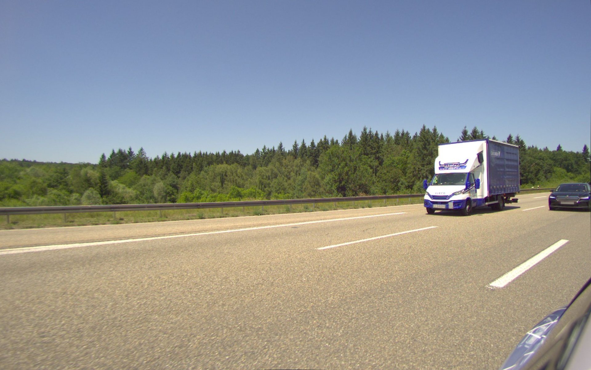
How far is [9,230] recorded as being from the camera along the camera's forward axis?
11.2m

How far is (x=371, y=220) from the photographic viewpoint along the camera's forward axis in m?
12.6

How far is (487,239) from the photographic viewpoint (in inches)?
317

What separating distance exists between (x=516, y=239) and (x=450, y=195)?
7208 millimetres

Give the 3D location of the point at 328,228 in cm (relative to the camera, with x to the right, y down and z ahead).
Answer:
(122, 151, 1009)

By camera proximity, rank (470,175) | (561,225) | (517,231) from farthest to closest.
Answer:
(470,175) > (561,225) > (517,231)

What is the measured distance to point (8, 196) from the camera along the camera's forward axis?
70391 millimetres

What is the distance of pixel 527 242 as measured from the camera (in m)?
7.75

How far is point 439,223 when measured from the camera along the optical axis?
38.1 ft

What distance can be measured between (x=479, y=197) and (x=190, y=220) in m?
14.5

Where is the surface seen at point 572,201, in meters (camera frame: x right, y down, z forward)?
(16.07, 1.10, 17.48)

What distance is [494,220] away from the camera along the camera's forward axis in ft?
40.2

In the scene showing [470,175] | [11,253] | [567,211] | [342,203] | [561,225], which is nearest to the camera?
[11,253]

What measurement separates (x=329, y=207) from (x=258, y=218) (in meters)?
7.75

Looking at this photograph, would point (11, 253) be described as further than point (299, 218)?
No

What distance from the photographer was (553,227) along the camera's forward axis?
411 inches

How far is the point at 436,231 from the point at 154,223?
11073mm

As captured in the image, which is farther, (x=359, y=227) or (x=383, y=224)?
(x=383, y=224)

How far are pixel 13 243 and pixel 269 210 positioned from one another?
12.6 m

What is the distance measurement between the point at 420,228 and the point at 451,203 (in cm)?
582

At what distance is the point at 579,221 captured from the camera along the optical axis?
12226mm

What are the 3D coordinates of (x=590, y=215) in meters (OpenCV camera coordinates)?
(14.20, 1.54, 14.51)
